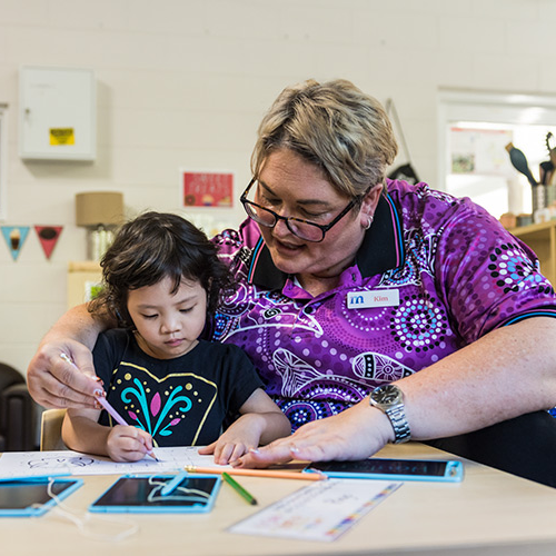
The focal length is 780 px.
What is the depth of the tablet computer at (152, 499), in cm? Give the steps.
Opposite edges: (99, 496), (217, 495)
Real size parallel to the image plane ≈ 12.5 cm
Apparent size = √((217 − 99)² + (496 − 495)²) = 118 px
Depth = focal length × real size ÷ apparent size = 780 × 12.5 ÷ 118 = 82.6 cm
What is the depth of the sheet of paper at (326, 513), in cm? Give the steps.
Opposite edges: (228, 531), (401, 483)
Real size parallel to the image plane ≈ 18.1 cm
Apparent size = √((401 − 228)² + (531 − 483)²) = 180 px
Depth = focal length × real size ÷ apparent size = 780 × 18.1 ÷ 180 = 78.4 cm
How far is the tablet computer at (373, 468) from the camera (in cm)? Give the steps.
Opposite edges: (306, 467), (463, 471)
Real size parallel to the image plane ≈ 20.1 cm
Apparent size = √((463 − 306)² + (471 − 467)²) = 157 px
Depth = focal length × real size ÷ apparent size = 780 × 20.1 ÷ 157 = 99.9 cm
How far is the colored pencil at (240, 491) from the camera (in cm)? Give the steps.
Opposite edges: (222, 473), (256, 505)
Real size parallel to the image plane ≈ 5.2 cm
Apparent size = √((256 − 222)² + (505 − 473)²) = 47 px
Depth = focal length × real size ÷ apparent size = 780 × 5.2 ÷ 47 = 86.3 cm
